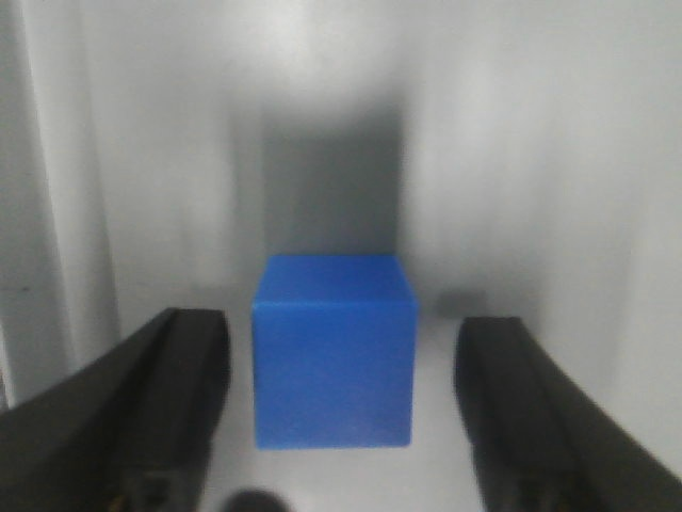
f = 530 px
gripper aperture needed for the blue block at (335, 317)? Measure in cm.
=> 3.3 cm
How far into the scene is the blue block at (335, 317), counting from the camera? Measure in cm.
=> 10.8 cm
